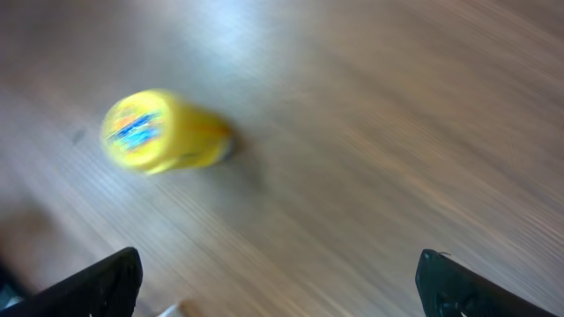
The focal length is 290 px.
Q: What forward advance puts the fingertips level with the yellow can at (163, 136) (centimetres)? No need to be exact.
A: 10
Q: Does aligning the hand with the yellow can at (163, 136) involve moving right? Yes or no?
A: No.
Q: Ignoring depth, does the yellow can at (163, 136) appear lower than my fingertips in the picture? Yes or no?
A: No.
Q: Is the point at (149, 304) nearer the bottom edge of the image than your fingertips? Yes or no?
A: Yes.
